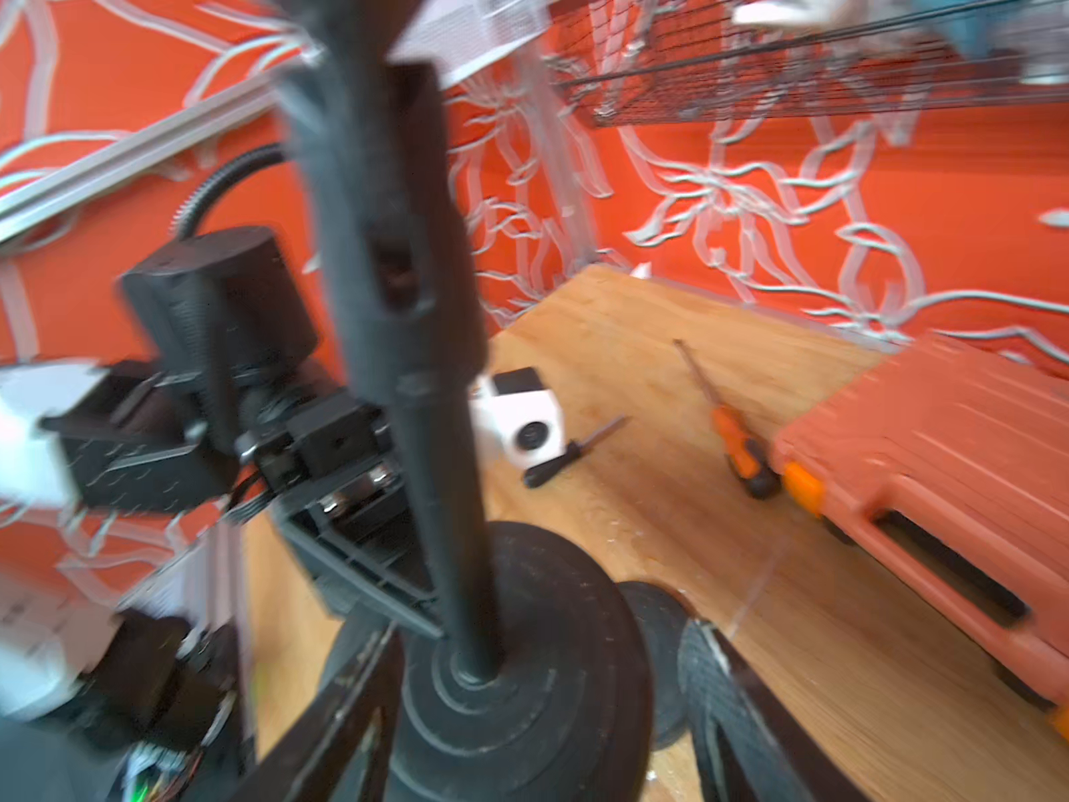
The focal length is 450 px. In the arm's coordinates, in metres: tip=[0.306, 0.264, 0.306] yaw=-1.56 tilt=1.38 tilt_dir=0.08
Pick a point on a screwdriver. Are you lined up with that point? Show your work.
Screwdriver: at (747, 455)
Going straight down, the gripper lands at: (620, 755)
Offset right in the image ~ 0.111 m
Offset up in the image ~ 0.252 m
Image right, in the arm's axes = (cos(yaw), sin(yaw)) = (cos(-1.56), sin(-1.56)) = (0.011, -1.000)
Image up, in the arm's axes = (-sin(yaw), cos(yaw)) = (1.000, 0.011)
Move = offset right * image right + offset up * image up = 0.111 * (0.011, -1.000) + 0.252 * (1.000, 0.011) = (0.253, -0.108) m
Goal = tip + move = (0.306, 0.264) + (0.253, -0.108) = (0.559, 0.156) m
Distance to move = sqrt(0.253**2 + (-0.108)**2) = 0.275 m
Lined up (within 0.02 m)? 0.275 >= 0.02, so no
